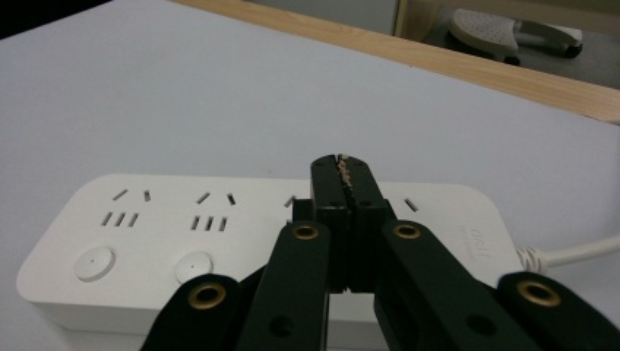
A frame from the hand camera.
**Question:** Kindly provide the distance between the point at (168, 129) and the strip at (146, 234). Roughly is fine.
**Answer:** 13cm or so.

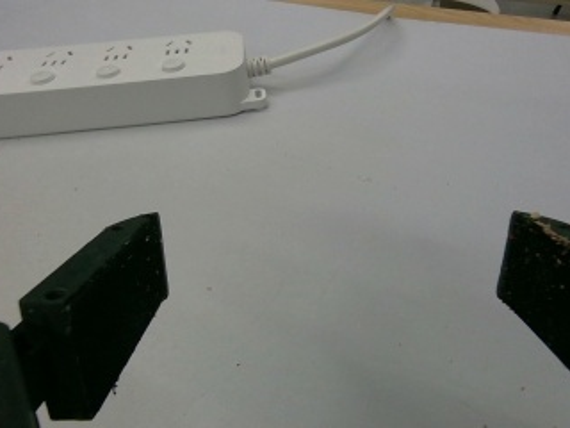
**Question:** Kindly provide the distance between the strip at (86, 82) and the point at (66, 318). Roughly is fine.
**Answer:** 23cm or so.

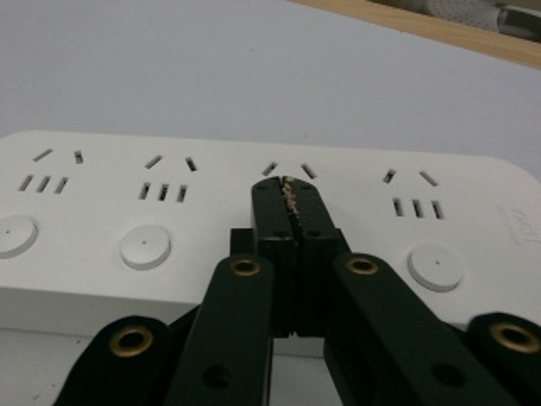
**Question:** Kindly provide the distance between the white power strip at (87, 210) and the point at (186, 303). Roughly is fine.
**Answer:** 5cm or so.

